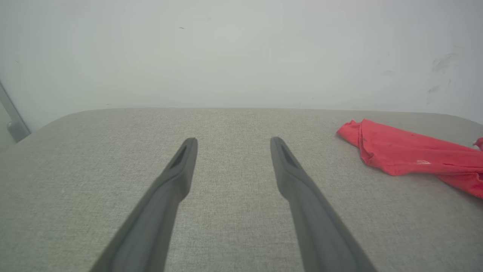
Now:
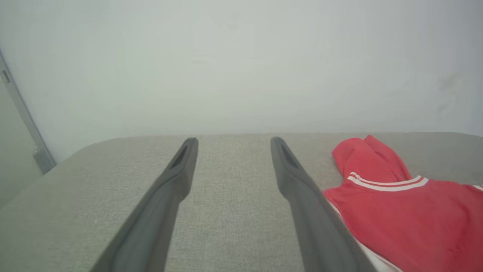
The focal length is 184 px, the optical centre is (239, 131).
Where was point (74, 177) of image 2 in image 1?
[43, 146]
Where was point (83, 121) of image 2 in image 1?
[58, 89]
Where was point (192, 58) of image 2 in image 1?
[177, 20]
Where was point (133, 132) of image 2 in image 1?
[114, 103]
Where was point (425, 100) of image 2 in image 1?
[421, 79]
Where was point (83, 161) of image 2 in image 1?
[54, 130]
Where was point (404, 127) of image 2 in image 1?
[396, 107]
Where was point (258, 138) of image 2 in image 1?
[247, 110]
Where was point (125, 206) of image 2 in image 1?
[95, 175]
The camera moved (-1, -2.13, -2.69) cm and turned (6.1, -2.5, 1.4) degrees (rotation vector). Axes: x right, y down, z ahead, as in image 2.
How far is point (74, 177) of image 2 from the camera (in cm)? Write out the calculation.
In image 1: (43, 146)
Lens distortion: too large to triangulate
Estimated depth ≈ 32.9 cm
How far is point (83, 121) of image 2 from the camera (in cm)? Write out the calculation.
In image 1: (58, 89)
Lens distortion: too large to triangulate
Estimated depth ≈ 62.6 cm
